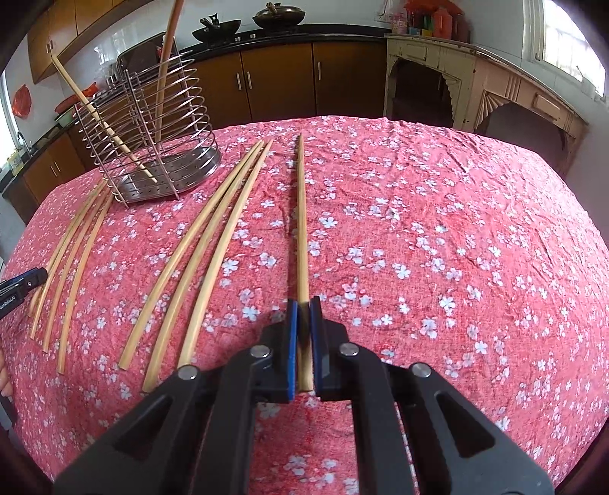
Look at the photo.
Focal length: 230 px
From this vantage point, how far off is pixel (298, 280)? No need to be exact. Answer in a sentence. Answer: The image puts pixel (298, 280) at a depth of 14 cm.
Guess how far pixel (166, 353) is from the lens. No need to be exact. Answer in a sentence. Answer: The image puts pixel (166, 353) at a depth of 11 cm.
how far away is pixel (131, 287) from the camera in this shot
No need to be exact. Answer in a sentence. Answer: The depth of pixel (131, 287) is 14 cm.
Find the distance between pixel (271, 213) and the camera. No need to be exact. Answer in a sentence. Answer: The estimated depth of pixel (271, 213) from the camera is 18 cm.
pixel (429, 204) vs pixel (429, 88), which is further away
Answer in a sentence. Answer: When pixel (429, 204) and pixel (429, 88) are compared by camera distance, the farther is pixel (429, 88).
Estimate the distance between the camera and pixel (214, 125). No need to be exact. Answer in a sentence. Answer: Pixel (214, 125) is at a depth of 120 cm.
